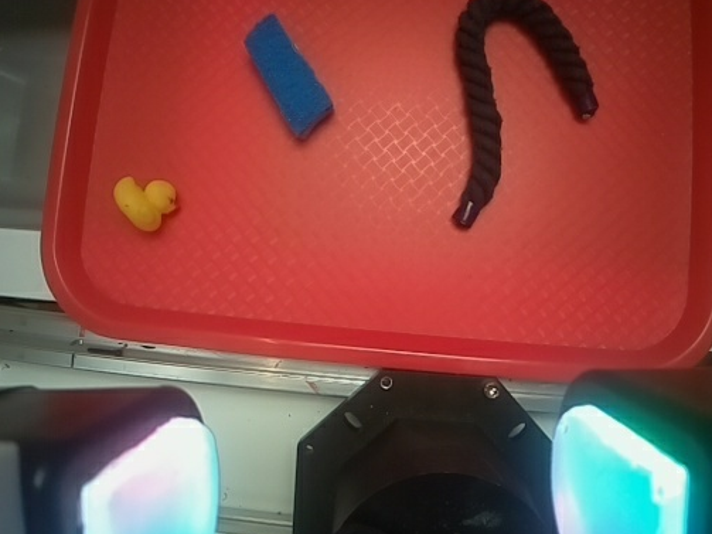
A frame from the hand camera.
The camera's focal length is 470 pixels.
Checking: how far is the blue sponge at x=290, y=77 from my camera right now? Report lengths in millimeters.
270 mm
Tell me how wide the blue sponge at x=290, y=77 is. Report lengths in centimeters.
2.9 cm
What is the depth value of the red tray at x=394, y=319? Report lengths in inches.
11.1 in
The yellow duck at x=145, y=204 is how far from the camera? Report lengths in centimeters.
26.6 cm
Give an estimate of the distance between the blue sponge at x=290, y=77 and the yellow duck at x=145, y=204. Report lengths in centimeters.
11.2 cm
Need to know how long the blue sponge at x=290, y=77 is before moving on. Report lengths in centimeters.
7.3 cm
